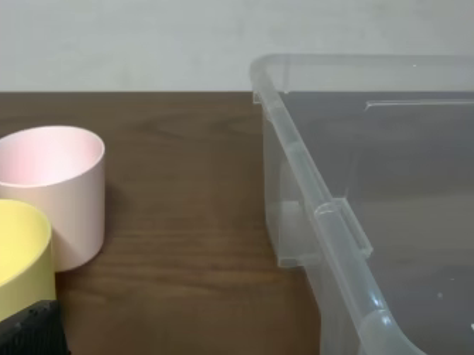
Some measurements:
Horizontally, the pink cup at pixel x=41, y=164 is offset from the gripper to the left.
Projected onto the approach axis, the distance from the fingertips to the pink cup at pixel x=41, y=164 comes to 23 cm.
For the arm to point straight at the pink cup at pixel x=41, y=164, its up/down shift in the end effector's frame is 8 cm down.
